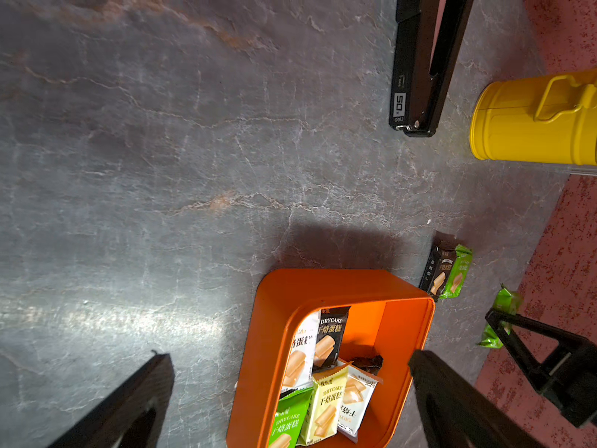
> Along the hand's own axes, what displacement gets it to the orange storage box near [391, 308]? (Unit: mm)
Right: 123 millimetres, down: 144 millimetres, forward: 173 millimetres.
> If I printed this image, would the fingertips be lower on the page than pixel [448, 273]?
Yes.
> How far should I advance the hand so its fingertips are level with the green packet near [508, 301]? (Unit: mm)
167 millimetres.
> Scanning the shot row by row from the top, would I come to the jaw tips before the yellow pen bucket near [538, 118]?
No.
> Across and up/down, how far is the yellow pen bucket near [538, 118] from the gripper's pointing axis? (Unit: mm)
Right: 251 millimetres, up: 61 millimetres.
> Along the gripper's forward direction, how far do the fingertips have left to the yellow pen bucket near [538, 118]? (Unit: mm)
212 millimetres.
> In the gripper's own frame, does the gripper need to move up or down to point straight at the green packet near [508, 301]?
Down.
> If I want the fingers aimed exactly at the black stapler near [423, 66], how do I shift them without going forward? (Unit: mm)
Right: 114 millimetres, up: 103 millimetres.
